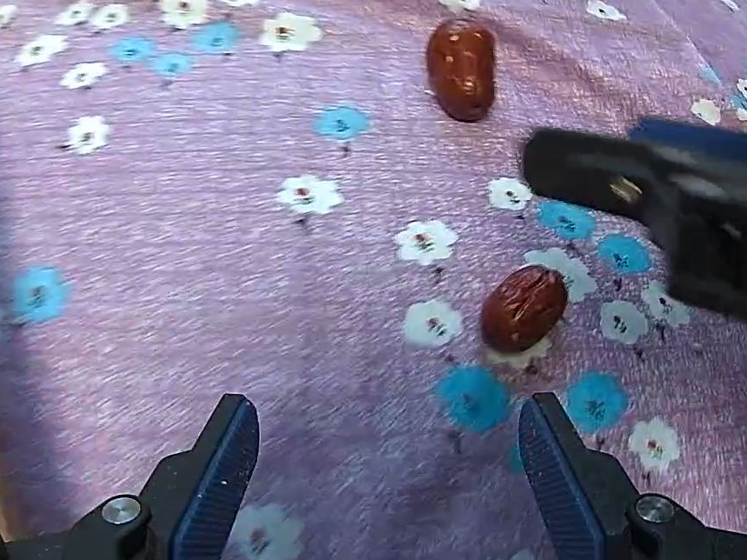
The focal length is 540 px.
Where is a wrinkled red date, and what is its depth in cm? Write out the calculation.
Pixel: (527, 301)
Edge pixels: (487, 345), (559, 273)
Size in the image = sqrt((559 - 487)**2 + (345 - 273)**2) = 102 px
Real size ~ 3.2 cm
Depth = focal length * real size / size in the image = 540 * 3.2 / 102 = 16.9 cm
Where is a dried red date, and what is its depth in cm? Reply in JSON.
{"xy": [459, 45], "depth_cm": 20.5}
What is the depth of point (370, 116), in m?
0.21
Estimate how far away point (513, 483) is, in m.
0.14
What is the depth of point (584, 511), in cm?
7.7
